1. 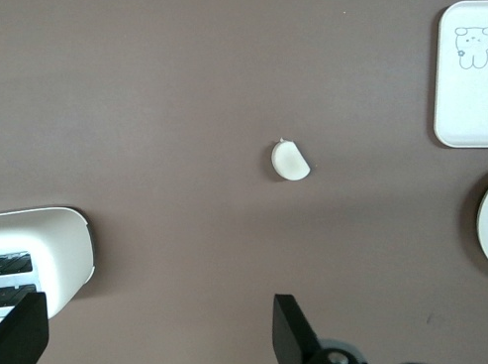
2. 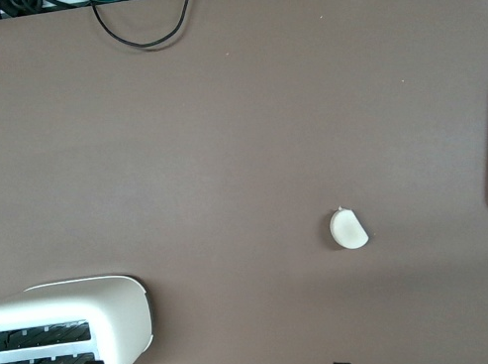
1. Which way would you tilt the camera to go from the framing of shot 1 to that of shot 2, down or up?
up
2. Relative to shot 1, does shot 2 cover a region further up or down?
up
